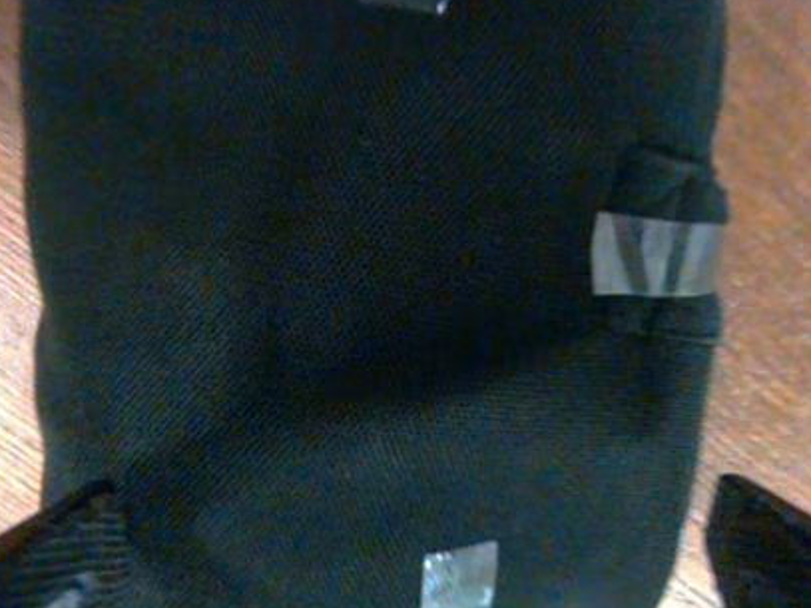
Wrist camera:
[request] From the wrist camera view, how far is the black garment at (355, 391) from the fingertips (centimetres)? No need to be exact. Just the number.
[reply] 2
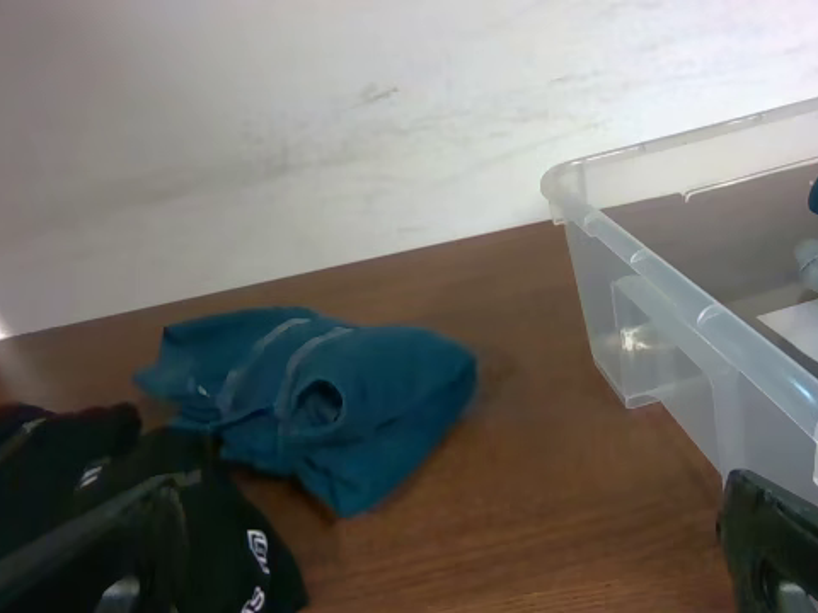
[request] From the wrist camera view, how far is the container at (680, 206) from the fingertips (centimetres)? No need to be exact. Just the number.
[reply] 33
